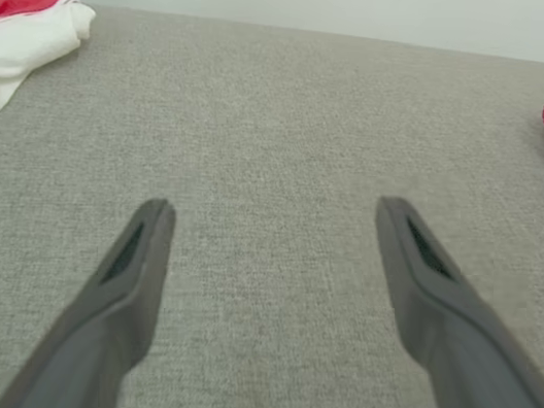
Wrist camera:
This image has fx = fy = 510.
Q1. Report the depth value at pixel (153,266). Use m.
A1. 0.086

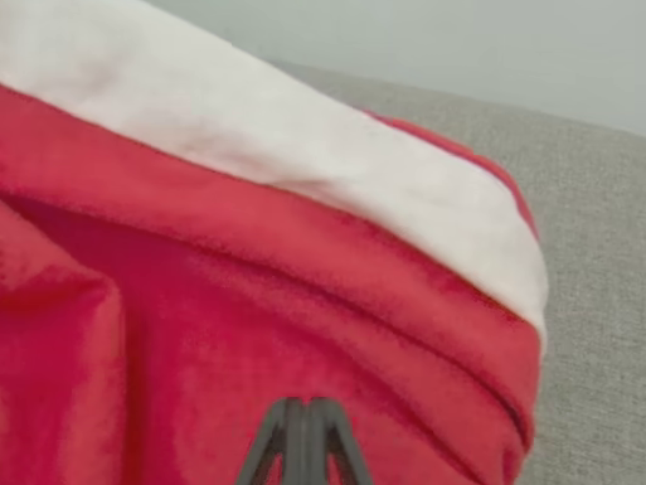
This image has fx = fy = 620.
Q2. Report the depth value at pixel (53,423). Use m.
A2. 0.108

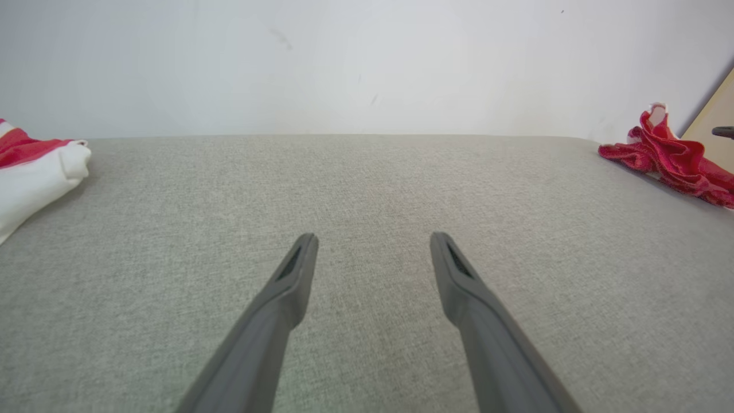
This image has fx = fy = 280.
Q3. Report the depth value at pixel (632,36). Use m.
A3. 0.689

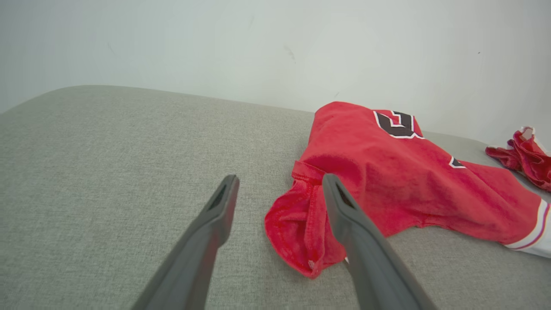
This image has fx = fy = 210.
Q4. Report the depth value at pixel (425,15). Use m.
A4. 0.531

